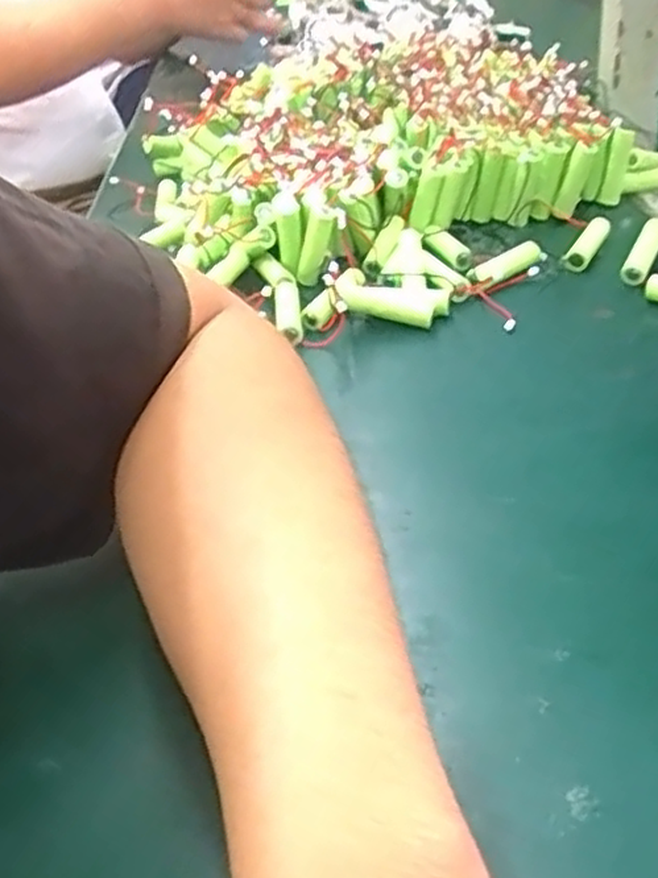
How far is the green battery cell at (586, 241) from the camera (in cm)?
50.7
